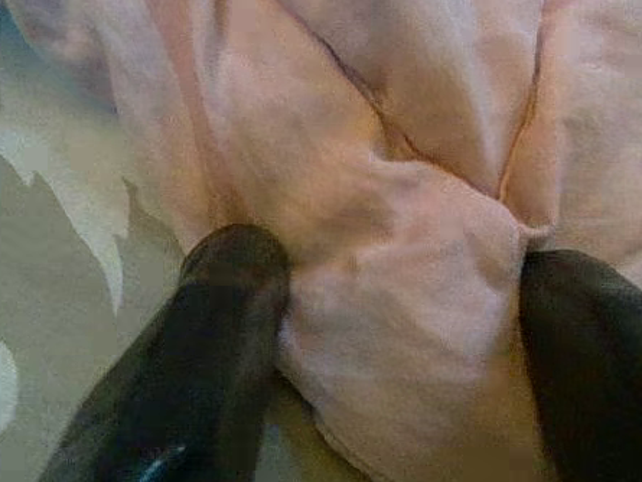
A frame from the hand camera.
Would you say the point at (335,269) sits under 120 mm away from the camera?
yes
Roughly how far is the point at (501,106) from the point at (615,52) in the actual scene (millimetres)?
27
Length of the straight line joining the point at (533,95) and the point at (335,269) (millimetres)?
45
